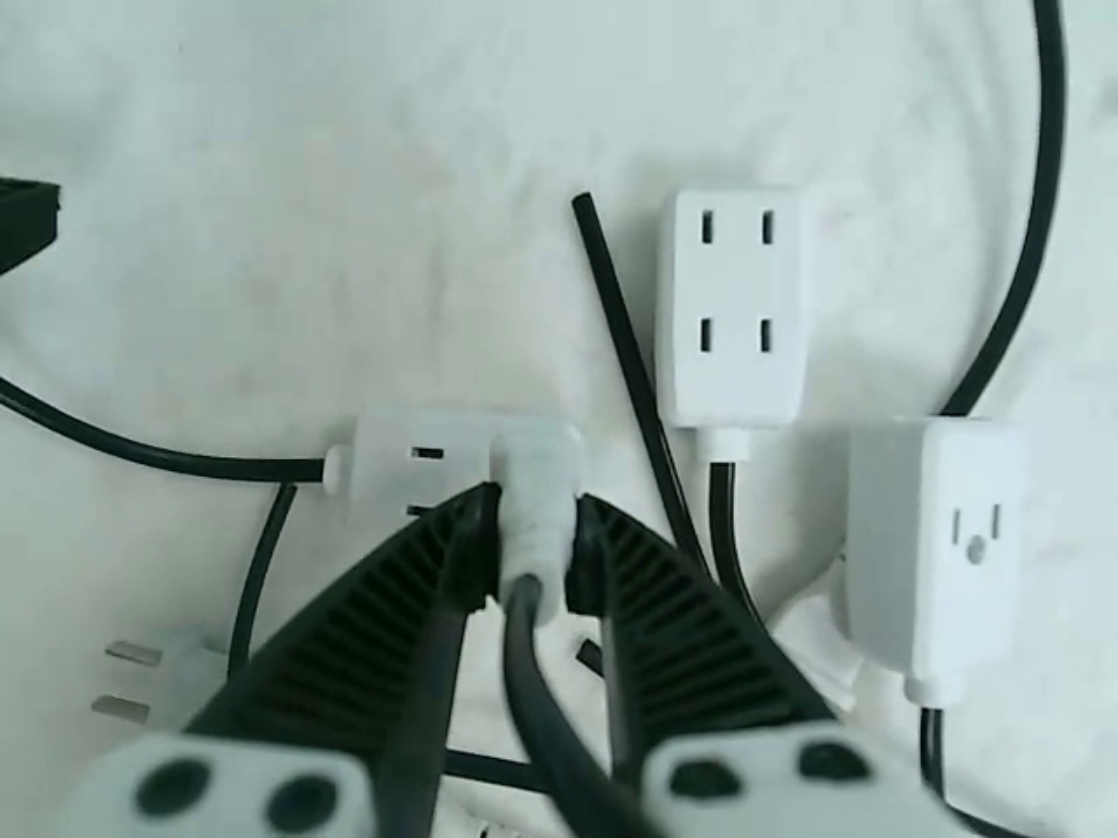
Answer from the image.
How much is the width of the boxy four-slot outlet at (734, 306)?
3.0cm
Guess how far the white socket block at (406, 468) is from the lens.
18.7cm
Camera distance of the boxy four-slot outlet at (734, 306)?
16.1cm
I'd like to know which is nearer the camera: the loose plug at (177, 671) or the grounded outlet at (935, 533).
The grounded outlet
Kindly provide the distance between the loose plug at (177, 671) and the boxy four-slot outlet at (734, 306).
15.0cm
